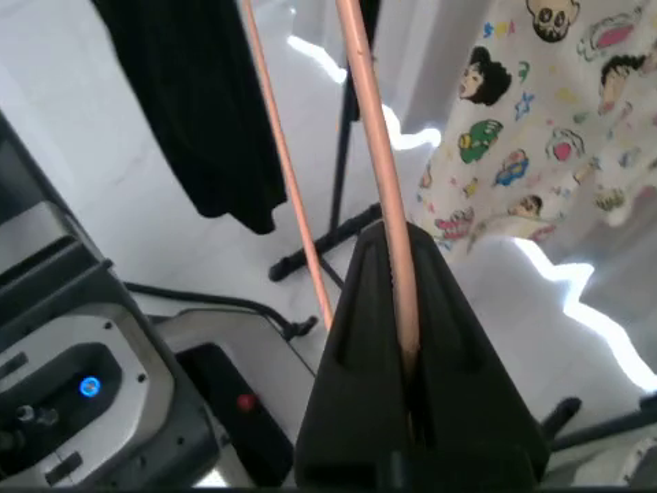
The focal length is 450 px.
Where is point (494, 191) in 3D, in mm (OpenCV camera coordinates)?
(214, -71, 562)

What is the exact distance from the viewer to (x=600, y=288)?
3.692 feet

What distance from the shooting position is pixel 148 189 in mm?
1361

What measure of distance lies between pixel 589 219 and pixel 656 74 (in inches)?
29.21

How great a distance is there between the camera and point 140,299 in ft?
3.970

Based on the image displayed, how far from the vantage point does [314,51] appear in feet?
5.303

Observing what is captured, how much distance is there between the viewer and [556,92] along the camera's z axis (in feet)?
1.463

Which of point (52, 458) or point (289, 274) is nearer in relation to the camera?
point (52, 458)

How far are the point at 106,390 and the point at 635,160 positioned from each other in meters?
0.593

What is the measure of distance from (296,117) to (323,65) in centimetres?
25.0

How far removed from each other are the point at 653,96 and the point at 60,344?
0.612m

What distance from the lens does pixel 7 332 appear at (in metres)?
0.423

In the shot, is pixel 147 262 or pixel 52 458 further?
pixel 147 262

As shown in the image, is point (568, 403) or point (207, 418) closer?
point (207, 418)

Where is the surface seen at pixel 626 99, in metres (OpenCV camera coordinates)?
(0.306, -0.151, 0.437)

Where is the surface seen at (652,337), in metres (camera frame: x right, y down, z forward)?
(0.810, 0.228, 1.060)

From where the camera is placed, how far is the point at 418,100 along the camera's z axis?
130.3cm

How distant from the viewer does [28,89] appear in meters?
1.562

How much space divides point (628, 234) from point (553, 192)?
0.602 meters

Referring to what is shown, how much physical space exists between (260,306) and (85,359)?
774 millimetres

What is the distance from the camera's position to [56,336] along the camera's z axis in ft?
1.334
